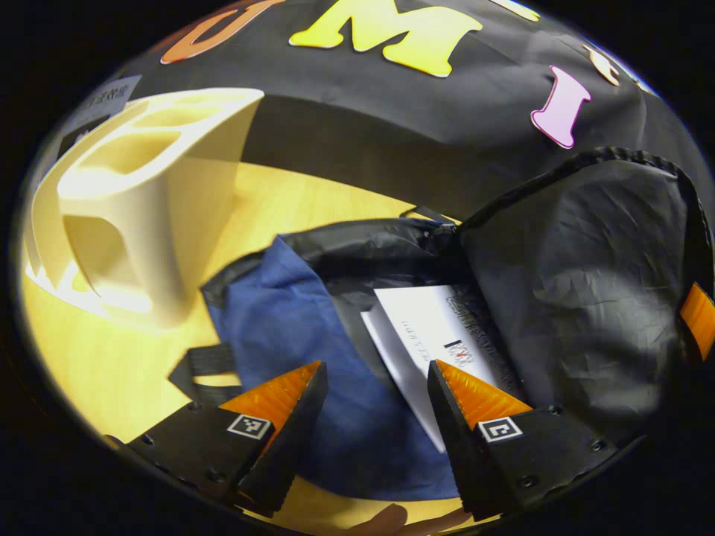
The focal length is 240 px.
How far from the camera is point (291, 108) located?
0.339 metres

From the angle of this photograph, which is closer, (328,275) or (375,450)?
(375,450)

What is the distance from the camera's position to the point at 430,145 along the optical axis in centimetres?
40.3

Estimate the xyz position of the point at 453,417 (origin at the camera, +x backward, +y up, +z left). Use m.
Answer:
(-0.075, -0.073, -0.039)

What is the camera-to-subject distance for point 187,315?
0.157 metres

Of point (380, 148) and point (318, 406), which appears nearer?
point (318, 406)

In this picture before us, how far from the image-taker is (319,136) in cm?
39.1

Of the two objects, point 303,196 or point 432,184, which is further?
point 432,184

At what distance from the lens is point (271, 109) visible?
33.6 centimetres

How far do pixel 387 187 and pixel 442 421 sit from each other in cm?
50.5

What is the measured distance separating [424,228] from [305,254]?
12.1 cm

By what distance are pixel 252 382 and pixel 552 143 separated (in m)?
0.700

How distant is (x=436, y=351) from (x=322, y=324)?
0.317 feet

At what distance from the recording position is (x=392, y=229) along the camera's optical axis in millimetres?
220

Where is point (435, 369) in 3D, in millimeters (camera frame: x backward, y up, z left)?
(-121, -68, -44)

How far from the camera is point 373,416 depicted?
14.5 centimetres

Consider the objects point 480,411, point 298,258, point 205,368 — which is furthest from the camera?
point 298,258

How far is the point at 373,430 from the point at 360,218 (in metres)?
0.357

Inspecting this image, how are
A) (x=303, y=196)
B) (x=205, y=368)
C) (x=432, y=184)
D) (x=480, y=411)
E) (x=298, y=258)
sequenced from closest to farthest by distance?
1. (x=480, y=411)
2. (x=205, y=368)
3. (x=298, y=258)
4. (x=303, y=196)
5. (x=432, y=184)

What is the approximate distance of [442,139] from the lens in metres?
0.389

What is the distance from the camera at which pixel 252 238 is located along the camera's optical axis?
275 millimetres

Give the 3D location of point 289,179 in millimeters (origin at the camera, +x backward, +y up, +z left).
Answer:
(-428, 199, 139)

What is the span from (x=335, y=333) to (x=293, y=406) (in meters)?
0.102
